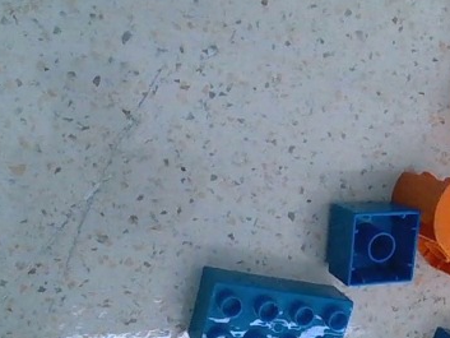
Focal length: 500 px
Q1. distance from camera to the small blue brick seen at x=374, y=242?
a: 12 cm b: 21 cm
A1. b

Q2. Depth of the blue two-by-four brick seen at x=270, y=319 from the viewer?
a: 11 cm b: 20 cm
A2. b

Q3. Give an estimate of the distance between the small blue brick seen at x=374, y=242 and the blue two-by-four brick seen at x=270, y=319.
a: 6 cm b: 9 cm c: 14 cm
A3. a

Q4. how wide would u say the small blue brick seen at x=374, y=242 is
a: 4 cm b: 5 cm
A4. a

